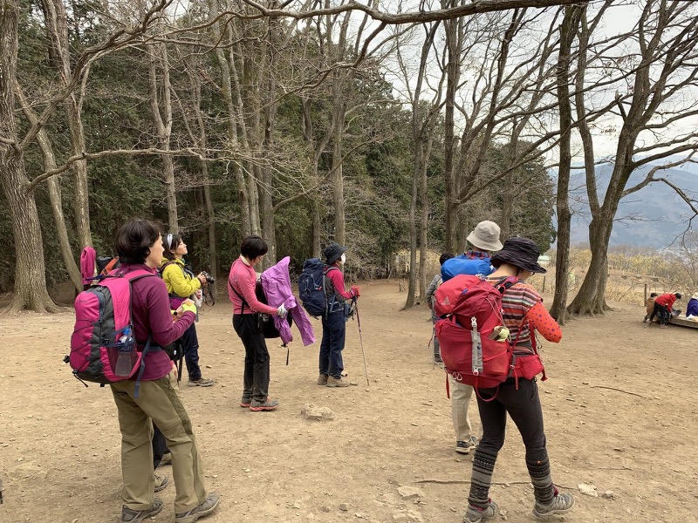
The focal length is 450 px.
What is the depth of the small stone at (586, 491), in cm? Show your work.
Opposite edges: (577, 487), (597, 492)
True span ≈ 15.3 cm
Span in the image = √((597 − 577)² + (492 − 487)²) = 21 px
Depth = focal length × true span / span in the image = 450 × 15.3 / 21 = 327.9 cm
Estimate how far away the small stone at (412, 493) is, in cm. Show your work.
Opposite edges: (398, 493), (423, 493)
True span ≈ 17.8 cm
Span in the image = 423 − 398 = 25 px
Depth = focal length × true span / span in the image = 450 × 17.8 / 25 = 320.4 cm
